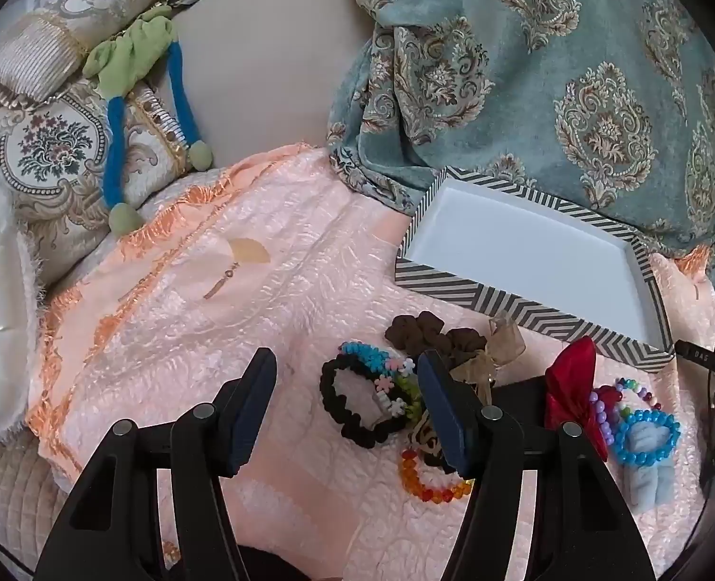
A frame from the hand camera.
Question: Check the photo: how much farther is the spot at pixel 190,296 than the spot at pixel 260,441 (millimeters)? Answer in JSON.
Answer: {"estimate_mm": 99}

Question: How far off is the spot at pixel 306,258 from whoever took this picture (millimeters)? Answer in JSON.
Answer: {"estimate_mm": 285}

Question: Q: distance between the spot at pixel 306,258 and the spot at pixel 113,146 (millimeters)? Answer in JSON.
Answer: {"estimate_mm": 497}

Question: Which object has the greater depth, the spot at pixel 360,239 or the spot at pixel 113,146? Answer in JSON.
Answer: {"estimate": "spot at pixel 113,146"}

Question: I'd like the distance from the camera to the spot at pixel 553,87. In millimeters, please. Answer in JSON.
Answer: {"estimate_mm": 298}

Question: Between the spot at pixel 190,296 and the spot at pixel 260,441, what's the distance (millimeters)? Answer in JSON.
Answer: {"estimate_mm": 176}

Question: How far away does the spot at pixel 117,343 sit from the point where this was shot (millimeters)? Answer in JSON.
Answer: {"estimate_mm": 222}

